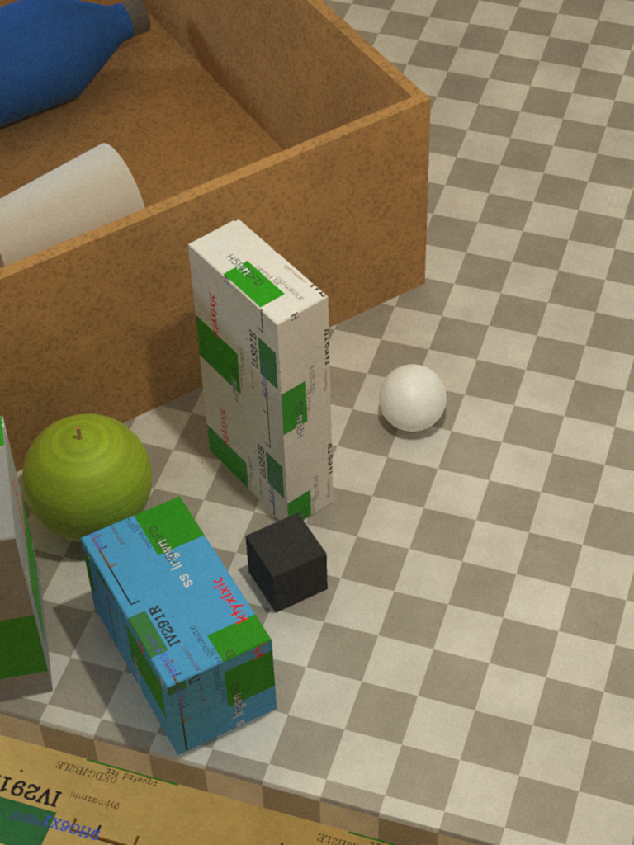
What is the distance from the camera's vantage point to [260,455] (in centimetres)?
111.2

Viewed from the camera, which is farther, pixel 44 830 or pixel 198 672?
pixel 44 830

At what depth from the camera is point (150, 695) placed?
40.56 inches

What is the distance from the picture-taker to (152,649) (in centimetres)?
98.8

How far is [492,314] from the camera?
1265 millimetres

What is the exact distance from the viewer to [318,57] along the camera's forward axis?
1264 mm

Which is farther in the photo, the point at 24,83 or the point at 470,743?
the point at 24,83

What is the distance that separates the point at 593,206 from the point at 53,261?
0.469 m

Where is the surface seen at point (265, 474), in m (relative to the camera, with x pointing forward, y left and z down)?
(1.121, 0.033, 0.033)

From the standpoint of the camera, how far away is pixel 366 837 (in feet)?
6.650

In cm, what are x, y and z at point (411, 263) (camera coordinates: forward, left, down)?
(126.4, -6.9, -11.6)

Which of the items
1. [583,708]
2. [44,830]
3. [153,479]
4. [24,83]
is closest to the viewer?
[583,708]

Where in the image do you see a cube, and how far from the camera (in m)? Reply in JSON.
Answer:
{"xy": [286, 562], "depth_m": 1.071}

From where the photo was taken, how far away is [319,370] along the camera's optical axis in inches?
41.30

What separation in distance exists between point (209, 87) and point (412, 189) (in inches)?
12.08

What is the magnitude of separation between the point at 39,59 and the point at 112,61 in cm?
11.7

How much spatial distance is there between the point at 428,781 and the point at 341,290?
383 millimetres

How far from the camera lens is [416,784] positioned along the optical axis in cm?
100.8
